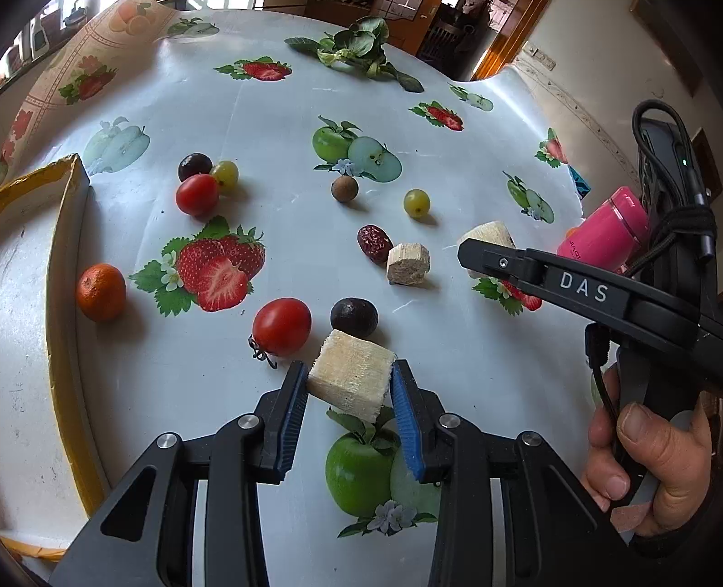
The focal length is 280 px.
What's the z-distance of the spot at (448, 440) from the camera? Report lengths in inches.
2.8 inches from the camera.
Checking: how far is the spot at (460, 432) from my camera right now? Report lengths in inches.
I'd estimate 2.8 inches.
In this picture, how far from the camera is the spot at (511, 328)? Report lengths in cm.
Somewhere near 20.7 centimeters.
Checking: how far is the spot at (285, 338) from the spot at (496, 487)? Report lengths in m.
Looks like 0.170 meters.
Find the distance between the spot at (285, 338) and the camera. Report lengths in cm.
That's 13.8 centimeters.
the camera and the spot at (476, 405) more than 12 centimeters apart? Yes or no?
yes
